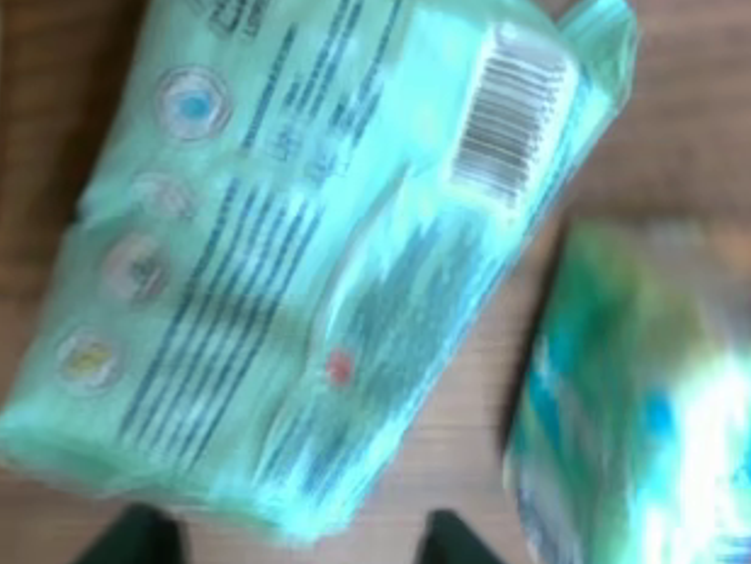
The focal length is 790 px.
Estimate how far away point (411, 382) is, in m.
0.151
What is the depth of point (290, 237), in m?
0.141
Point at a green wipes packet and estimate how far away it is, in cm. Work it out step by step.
Pixel: (365, 108)
Endpoints: (110, 136), (500, 279)
Span in the image = √((500 - 110)² + (279 - 136)²) = 415 px
True span ≈ 7.2 cm
Depth = focal length · true span / span in the image = 790 · 7.2 / 415 = 13.7 cm
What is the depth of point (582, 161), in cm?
15.5
